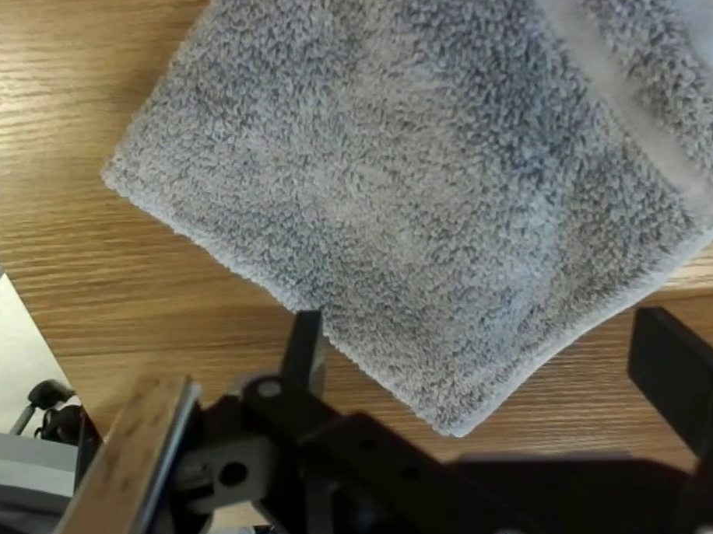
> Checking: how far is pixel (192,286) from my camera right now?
Maybe 0.237 m.
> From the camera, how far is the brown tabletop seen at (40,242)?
Its depth is about 0.229 m.
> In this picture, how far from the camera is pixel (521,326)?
That's 0.221 m.
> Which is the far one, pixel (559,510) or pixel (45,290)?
My answer is pixel (45,290).
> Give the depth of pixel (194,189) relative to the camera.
It's 0.201 m away.
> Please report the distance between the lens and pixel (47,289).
Maybe 0.243 m.
